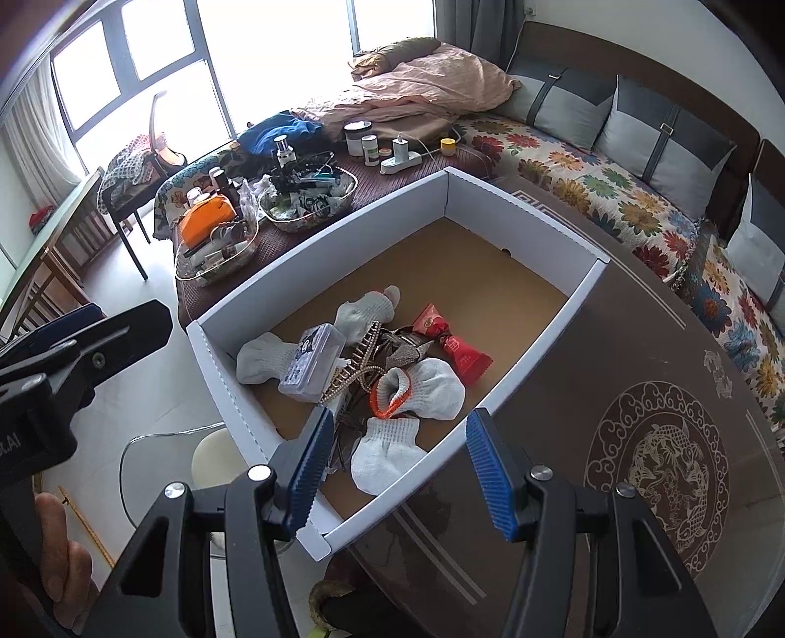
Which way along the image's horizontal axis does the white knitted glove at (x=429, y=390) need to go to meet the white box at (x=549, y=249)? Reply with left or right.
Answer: Right.
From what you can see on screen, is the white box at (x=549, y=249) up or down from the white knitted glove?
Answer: Up.
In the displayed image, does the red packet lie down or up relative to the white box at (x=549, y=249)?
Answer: Down.
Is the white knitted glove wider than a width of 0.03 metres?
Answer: Yes.
